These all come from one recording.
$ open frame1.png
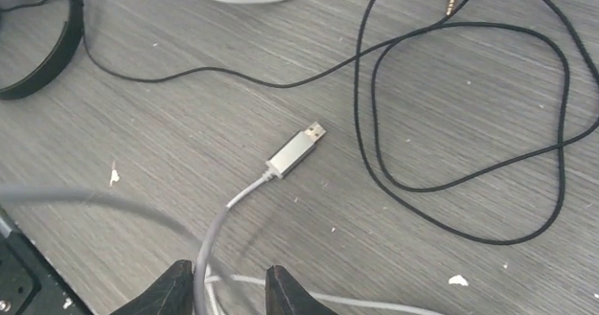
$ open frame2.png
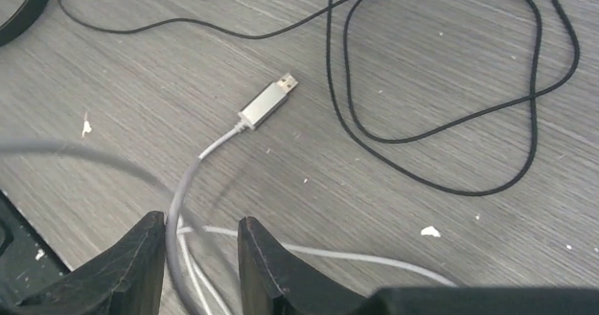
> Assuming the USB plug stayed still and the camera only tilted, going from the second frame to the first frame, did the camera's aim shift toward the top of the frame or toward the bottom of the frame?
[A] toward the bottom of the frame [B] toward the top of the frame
B
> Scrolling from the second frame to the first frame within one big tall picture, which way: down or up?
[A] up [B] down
A
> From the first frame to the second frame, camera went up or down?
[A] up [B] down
B
